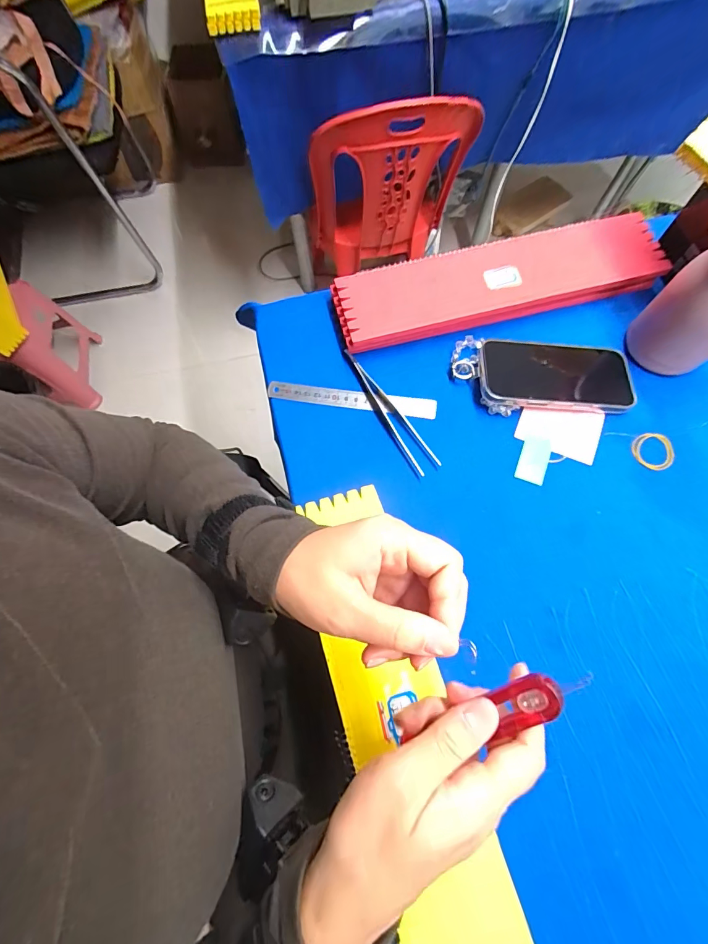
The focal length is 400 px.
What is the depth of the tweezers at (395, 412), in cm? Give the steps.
Edges: (345, 355), (441, 466)
Real size parallel to the image plane ≈ 14.9 cm
Apparent size = sqrt((441 - 345)^2 + (466 - 355)^2) = 147 px
Distance = focal length * real size / apparent size = 400 * 14.9 / 147 = 40.5 cm
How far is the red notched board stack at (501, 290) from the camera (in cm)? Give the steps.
Edges: (338, 318), (659, 246)
Real size parallel to the image plane ≈ 36.0 cm
Apparent size = sqrt((659 - 338)^2 + (318 - 246)^2) = 329 px
Distance = focal length * real size / apparent size = 400 * 36.0 / 329 = 43.8 cm
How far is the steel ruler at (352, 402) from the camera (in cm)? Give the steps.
Edges: (267, 390), (437, 411)
Real size parallel to the image plane ≈ 17.7 cm
Apparent size = sqrt((437 - 267)^2 + (411 - 390)^2) = 171 px
Distance = focal length * real size / apparent size = 400 * 17.7 / 171 = 41.4 cm
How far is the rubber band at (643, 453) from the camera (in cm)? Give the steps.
Edges: (631, 451), (674, 451)
Real size parallel to the image plane ≈ 4.2 cm
Apparent size = 674 - 631 = 43 px
Distance = focal length * real size / apparent size = 400 * 4.2 / 43 = 39.1 cm
